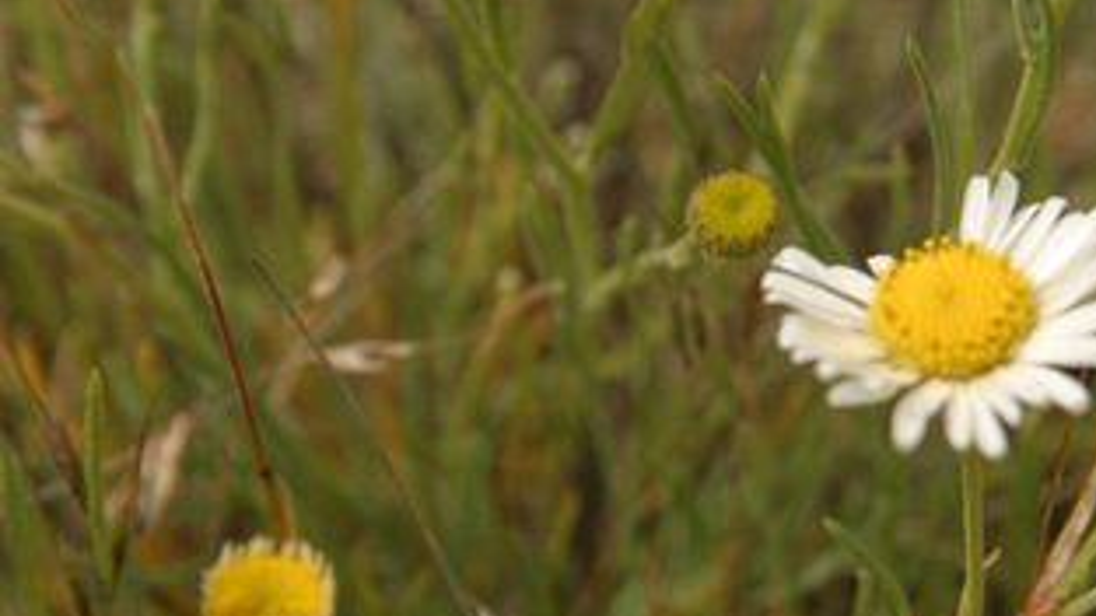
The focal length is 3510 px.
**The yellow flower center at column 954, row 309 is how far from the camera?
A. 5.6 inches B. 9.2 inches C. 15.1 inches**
B

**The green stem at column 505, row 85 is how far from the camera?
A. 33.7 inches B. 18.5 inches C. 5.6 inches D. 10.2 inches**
D

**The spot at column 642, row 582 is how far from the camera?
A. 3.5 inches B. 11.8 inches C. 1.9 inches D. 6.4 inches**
B

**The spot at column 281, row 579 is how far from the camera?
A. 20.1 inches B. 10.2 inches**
B

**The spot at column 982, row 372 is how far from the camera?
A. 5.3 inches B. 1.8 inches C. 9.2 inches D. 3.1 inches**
C

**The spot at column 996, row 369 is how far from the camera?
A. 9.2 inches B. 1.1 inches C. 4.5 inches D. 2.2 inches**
A

